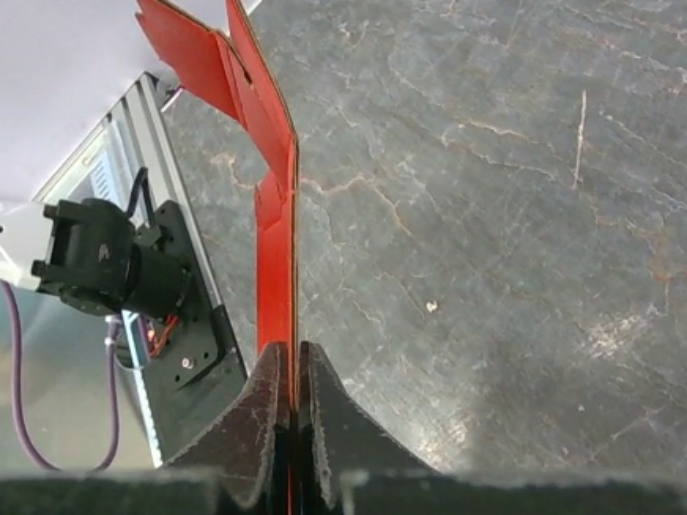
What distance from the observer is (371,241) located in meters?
0.483

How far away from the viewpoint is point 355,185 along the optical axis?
50.9 cm

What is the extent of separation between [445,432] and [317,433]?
0.334 metres

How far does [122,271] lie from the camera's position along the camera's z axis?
1.639 feet

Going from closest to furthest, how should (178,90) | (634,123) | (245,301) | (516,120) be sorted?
(634,123) → (516,120) → (245,301) → (178,90)

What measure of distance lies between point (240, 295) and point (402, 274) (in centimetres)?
16.5

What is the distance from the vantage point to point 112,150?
746mm

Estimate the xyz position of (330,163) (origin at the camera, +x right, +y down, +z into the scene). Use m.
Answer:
(-0.012, -0.081, 0.533)

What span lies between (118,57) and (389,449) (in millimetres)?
745

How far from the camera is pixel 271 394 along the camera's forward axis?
0.106m

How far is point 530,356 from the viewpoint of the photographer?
38.8cm

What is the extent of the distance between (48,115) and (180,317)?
35.9 cm

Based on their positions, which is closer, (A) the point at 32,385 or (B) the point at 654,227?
(B) the point at 654,227

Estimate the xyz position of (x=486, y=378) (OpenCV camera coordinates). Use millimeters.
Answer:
(91, 78, 399)

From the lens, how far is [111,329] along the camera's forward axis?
2.060 feet

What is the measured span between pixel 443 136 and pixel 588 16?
0.405ft

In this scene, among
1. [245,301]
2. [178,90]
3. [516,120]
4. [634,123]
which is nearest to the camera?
[634,123]

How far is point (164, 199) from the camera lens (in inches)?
25.64

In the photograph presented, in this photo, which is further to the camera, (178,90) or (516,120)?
(178,90)

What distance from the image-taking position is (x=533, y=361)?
15.19 inches

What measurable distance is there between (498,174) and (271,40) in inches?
12.19

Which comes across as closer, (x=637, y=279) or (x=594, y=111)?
(x=637, y=279)

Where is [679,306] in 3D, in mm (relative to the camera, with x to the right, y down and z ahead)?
(186, 27, 350)
